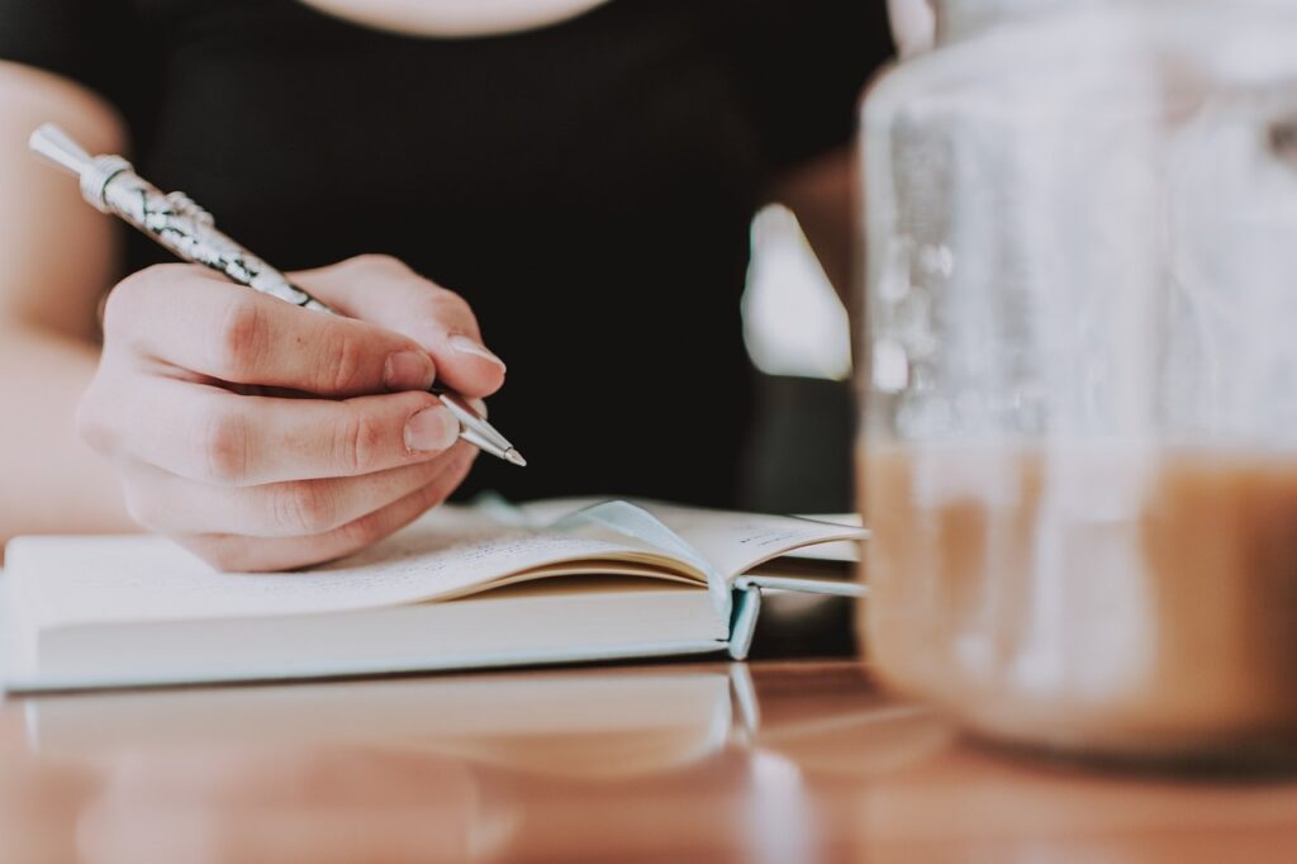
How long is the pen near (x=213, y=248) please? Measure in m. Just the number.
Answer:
0.128
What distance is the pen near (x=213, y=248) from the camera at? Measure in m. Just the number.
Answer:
0.380
